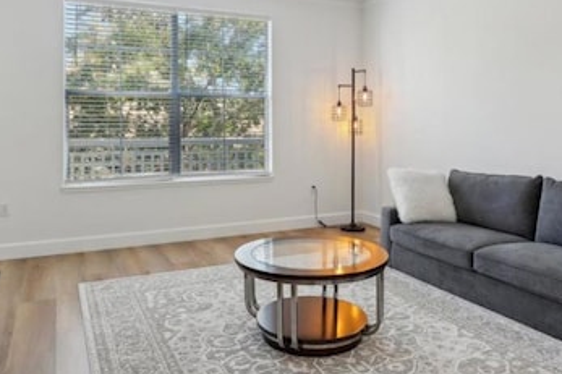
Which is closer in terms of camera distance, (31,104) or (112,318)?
(112,318)

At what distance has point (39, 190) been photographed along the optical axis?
4.69m

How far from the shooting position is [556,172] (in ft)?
12.6

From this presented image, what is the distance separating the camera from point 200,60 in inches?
208

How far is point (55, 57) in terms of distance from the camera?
4616 millimetres

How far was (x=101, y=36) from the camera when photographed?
15.8ft

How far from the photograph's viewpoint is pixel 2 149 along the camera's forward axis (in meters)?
4.53

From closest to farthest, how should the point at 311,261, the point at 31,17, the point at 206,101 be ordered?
1. the point at 311,261
2. the point at 31,17
3. the point at 206,101

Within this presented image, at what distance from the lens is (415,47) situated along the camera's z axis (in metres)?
5.14

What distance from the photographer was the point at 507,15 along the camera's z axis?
4.09 metres

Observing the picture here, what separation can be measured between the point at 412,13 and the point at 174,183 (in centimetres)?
301

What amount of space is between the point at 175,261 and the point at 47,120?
68.8 inches

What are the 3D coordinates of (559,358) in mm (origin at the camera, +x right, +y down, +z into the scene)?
(1427, 866, 2718)

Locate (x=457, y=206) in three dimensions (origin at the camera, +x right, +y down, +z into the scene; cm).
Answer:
(144, 15, 421)

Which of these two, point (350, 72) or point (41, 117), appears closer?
point (41, 117)

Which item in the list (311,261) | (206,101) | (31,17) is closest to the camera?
(311,261)

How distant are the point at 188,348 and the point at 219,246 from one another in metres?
2.20

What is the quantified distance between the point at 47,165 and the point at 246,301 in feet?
8.71

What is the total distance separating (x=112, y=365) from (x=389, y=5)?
177 inches

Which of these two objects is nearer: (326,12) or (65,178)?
(65,178)

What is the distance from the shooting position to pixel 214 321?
10.6ft

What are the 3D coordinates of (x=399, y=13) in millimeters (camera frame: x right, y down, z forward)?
(1271, -1872, 5322)

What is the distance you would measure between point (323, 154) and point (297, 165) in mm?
359
